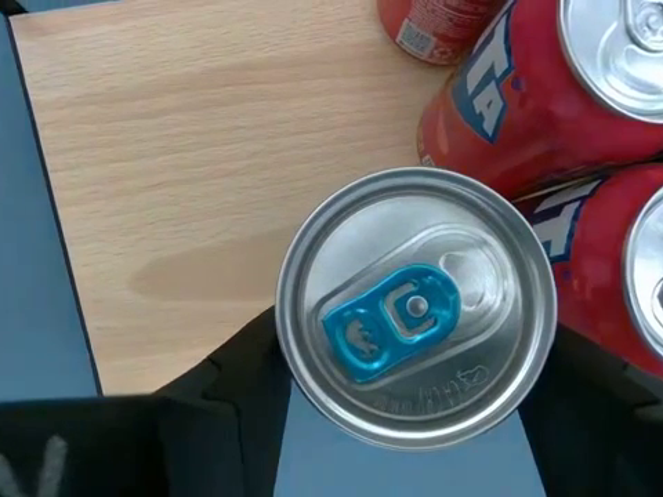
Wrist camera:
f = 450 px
Looking through the camera, the spot at (241, 51) is about 221 mm away.
The spot at (626, 445) appears at a camera distance of 59 mm.
The image puts the spot at (228, 46) at a depth of 221 mm.
